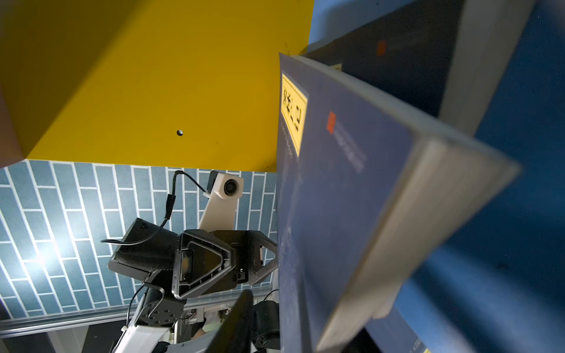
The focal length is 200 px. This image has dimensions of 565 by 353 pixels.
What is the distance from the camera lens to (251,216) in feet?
2.290

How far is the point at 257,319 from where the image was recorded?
408mm

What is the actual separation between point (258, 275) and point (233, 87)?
20.4cm

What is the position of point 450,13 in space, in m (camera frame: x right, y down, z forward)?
(0.051, -0.051, 0.063)

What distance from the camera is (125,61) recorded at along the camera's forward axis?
0.575 feet

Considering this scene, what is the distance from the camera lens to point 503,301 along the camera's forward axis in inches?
2.51

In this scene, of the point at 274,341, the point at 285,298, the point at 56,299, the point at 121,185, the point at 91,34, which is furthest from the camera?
the point at 56,299

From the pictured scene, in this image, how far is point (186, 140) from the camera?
21.3 cm

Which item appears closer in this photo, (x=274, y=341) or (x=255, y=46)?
(x=274, y=341)

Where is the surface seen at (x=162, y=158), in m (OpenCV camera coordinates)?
(-0.134, -0.026, 0.213)

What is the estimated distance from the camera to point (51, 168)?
482 millimetres

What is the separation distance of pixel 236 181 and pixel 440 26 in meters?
0.227

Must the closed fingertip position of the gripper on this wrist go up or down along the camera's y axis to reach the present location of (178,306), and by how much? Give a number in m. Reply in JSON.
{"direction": "down", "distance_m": 0.115}

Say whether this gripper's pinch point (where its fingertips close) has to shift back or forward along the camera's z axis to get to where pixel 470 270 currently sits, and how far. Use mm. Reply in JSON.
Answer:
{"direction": "back", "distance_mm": 22}

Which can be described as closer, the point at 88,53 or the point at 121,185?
the point at 88,53

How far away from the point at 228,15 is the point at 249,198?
1.729 feet

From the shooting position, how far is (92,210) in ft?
1.783

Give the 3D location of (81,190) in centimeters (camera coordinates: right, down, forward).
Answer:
(-53.5, 1.3, 51.7)

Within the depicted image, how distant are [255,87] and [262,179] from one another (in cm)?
45.1

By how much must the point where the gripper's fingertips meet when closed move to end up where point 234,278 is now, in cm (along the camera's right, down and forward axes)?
(-6.2, 5.5, 14.5)

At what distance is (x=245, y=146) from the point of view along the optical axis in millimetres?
234

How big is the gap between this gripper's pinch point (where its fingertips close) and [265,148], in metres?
0.175

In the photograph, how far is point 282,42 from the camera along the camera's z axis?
204 mm

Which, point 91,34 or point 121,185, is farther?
point 121,185

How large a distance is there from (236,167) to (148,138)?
9.3 centimetres

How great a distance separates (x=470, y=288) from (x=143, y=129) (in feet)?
0.852

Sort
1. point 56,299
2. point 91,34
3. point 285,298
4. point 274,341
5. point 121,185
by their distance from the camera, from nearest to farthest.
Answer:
point 274,341 < point 285,298 < point 91,34 < point 121,185 < point 56,299
